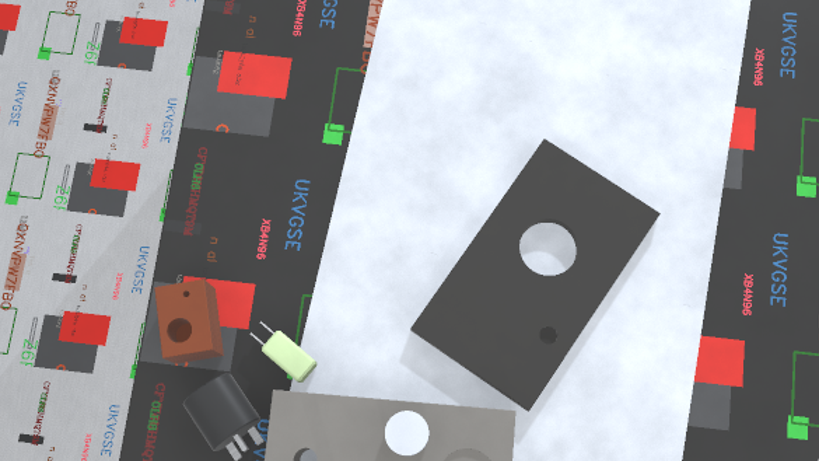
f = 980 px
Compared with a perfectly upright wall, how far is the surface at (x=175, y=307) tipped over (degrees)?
90
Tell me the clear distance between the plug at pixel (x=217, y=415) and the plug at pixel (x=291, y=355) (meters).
0.032
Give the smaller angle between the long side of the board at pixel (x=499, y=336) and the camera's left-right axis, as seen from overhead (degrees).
55
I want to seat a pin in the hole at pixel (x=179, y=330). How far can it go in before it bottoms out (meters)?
0.029
